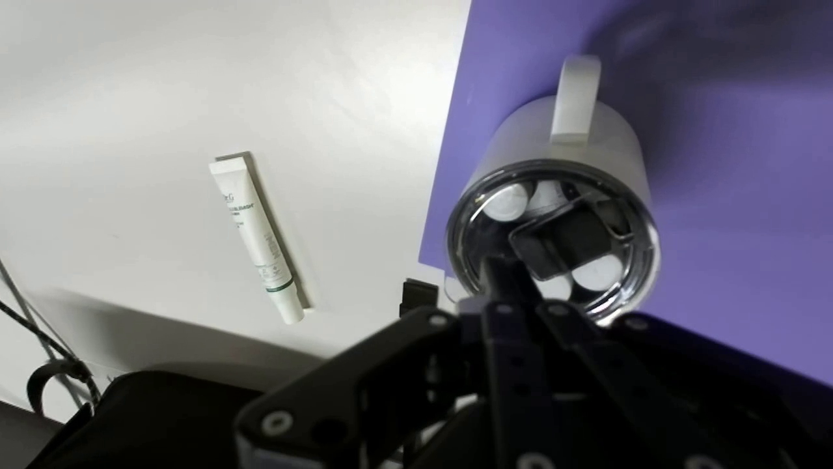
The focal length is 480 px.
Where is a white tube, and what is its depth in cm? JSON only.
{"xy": [230, 170], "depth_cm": 35.0}
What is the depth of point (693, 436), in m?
0.075
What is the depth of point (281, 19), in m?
0.287
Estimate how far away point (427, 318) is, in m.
0.119
